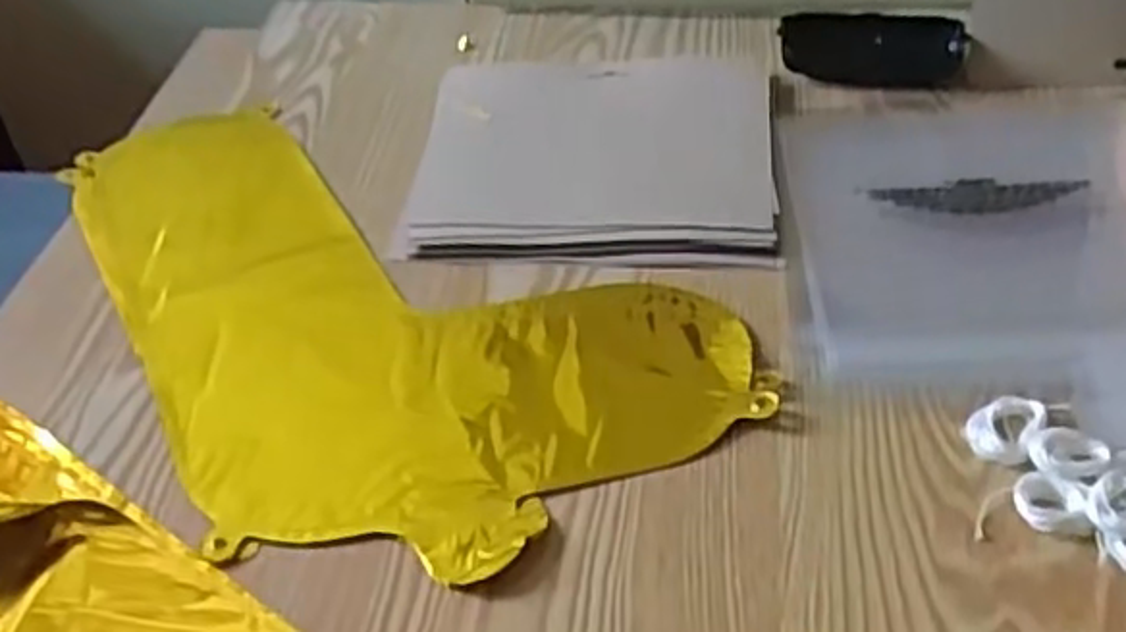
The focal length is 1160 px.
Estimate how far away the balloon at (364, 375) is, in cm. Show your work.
Edges: (129, 344), (755, 348)
True size: about 32.3 cm
Size in the image = sqrt((755 - 129)^2 + (348 - 344)^2) = 626 px
Depth = focal length * true size / size in the image = 1160 * 32.3 / 626 = 59.9 cm
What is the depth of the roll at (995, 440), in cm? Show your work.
Edges: (964, 426), (1045, 426)
True size: about 3.4 cm
Size in the image = 1045 - 964 = 81 px
Depth = focal length * true size / size in the image = 1160 * 3.4 / 81 = 48.7 cm
